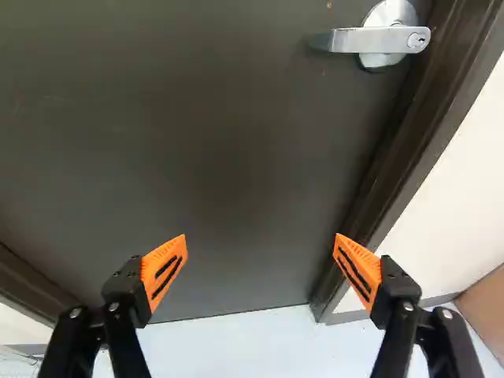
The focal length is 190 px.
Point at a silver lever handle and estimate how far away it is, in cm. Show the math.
Pixel: (390, 39)
Opposite edges: (309, 39), (429, 39)
Apparent size = 429 - 309 = 120 px
True size ≈ 14.6 cm
Distance = focal length × true size / apparent size = 190 × 14.6 / 120 = 23.1 cm
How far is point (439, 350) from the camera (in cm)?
9.6
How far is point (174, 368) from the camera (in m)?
0.744
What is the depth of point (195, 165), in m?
0.370
